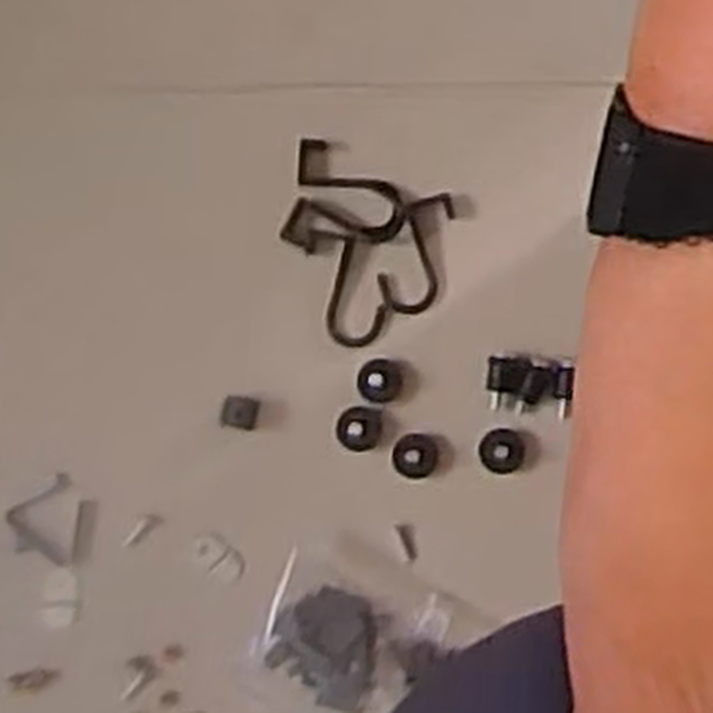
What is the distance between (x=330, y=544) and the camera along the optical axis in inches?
24.77

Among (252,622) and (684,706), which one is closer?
(684,706)

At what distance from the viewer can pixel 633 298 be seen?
0.778 feet

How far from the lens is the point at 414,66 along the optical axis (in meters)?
0.643

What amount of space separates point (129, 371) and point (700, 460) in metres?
0.453

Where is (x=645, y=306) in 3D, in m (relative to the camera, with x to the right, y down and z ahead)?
(0.051, -0.009, 0.235)

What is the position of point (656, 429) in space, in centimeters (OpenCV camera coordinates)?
(5.3, 1.3, 23.7)

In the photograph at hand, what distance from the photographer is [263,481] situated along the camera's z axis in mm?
639

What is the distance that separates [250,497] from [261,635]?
2.51 inches

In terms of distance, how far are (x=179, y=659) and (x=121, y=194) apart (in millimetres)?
223

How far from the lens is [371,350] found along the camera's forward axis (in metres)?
0.638

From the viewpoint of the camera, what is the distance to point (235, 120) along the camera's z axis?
0.660 meters

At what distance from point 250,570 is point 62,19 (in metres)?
0.285

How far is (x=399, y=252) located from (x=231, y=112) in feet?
0.354

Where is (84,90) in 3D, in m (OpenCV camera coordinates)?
(-0.132, -0.130, 0.675)

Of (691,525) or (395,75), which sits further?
(395,75)

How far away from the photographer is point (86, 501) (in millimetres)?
656

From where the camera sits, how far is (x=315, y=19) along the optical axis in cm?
66.2

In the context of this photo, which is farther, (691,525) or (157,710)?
(157,710)

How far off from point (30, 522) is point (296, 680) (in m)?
0.149

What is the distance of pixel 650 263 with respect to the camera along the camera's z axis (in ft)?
0.761
